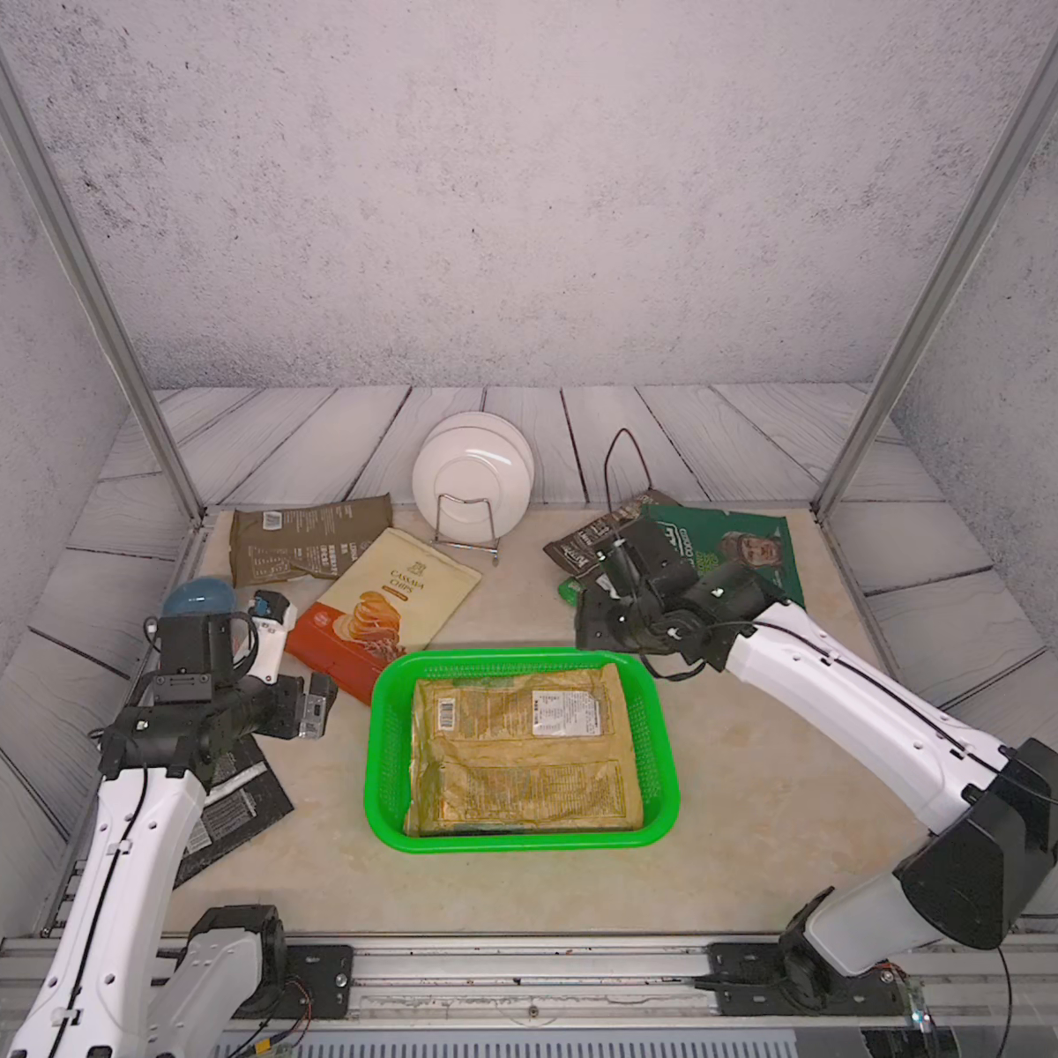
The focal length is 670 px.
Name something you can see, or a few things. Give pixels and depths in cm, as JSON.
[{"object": "tan kraft chips bag", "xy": [538, 750], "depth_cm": 88.6}, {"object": "olive brown Lerna bag", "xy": [310, 540], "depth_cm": 117.1}, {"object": "black snack bag", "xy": [246, 796], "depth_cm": 88.4}, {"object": "green plastic basket", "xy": [386, 726], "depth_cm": 86.1}, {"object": "aluminium base rail", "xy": [330, 986], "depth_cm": 73.6}, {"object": "wire plate stand", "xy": [495, 548], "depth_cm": 114.4}]
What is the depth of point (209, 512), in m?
1.268
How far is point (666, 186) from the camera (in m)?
0.855
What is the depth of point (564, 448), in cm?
116.4
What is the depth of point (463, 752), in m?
0.878
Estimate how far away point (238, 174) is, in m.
0.845
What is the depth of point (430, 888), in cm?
81.6
